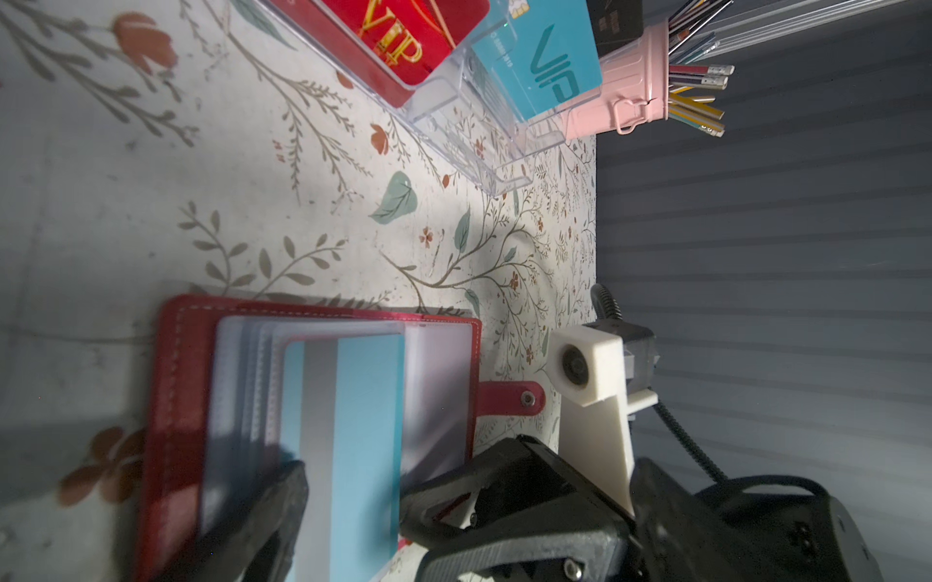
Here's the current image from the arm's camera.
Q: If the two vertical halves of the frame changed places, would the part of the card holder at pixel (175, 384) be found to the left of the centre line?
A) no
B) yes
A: A
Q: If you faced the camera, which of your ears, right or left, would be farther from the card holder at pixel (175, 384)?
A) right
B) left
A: B
